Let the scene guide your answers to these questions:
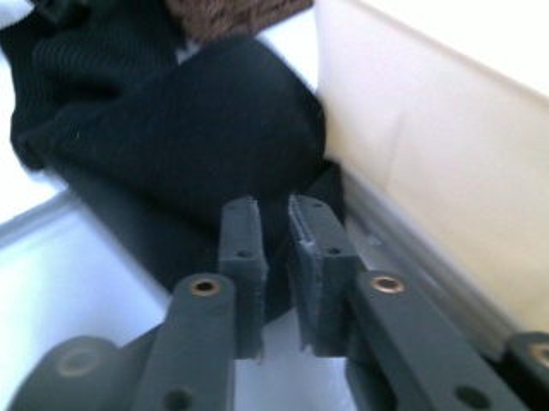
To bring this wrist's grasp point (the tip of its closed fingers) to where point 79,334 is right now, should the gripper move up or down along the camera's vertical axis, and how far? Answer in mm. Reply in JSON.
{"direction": "down", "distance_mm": 37}

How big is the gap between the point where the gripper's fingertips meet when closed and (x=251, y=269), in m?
0.038

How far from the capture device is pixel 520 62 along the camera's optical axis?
0.079m

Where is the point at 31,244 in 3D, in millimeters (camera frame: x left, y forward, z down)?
(100, 144, 16)

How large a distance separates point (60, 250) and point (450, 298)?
145mm

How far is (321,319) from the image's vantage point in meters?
0.076

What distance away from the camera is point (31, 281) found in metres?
0.135

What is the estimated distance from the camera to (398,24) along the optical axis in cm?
9.5

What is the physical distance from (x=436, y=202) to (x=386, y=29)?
55 millimetres

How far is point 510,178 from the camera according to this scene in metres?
0.093

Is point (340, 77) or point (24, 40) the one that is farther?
point (24, 40)

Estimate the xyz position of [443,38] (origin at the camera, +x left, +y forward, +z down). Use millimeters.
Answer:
(-38, 87, -38)

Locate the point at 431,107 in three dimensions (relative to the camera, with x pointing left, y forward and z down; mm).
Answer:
(-41, 101, -26)

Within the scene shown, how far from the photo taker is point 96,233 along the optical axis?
146 millimetres

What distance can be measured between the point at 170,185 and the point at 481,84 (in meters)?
0.098

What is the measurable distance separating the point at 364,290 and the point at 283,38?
7.39 inches

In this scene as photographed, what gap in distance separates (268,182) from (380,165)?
41 millimetres

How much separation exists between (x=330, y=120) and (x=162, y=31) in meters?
0.127

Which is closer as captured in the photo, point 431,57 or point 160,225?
point 431,57

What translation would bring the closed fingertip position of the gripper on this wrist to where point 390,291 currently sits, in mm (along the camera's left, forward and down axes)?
(-22, -44, 7)

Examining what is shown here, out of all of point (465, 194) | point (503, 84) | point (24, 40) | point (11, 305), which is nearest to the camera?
point (503, 84)

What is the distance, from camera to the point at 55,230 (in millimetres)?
147

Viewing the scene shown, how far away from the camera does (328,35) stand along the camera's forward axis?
0.123 metres

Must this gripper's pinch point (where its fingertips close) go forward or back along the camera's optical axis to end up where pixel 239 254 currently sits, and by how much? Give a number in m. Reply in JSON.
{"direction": "back", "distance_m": 0.036}

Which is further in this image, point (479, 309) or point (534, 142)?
point (479, 309)

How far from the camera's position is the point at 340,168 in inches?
6.00

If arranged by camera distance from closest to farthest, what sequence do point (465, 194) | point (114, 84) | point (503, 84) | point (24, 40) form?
point (503, 84) < point (465, 194) < point (114, 84) < point (24, 40)
